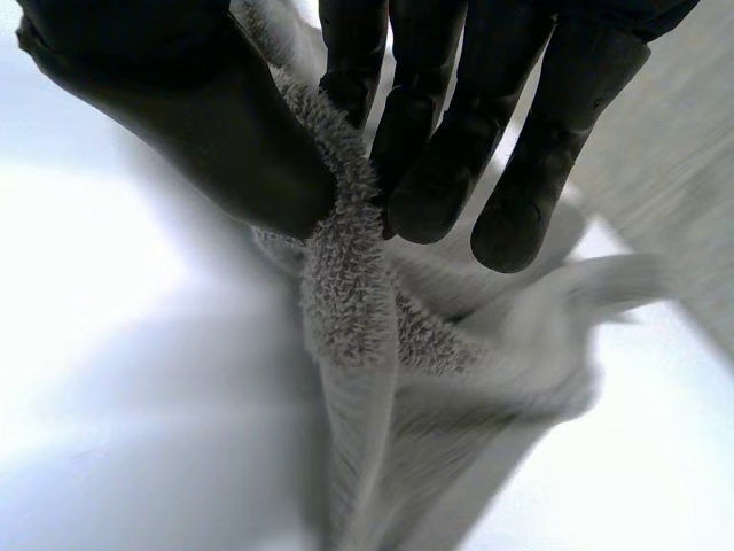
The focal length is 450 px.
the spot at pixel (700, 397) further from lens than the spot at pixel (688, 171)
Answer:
Nope.
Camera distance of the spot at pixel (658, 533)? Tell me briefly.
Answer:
In this image, the depth of the spot at pixel (658, 533) is roughly 0.269 m.
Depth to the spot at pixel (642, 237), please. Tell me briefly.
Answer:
Seen from the camera, the spot at pixel (642, 237) lies at a depth of 0.582 m.
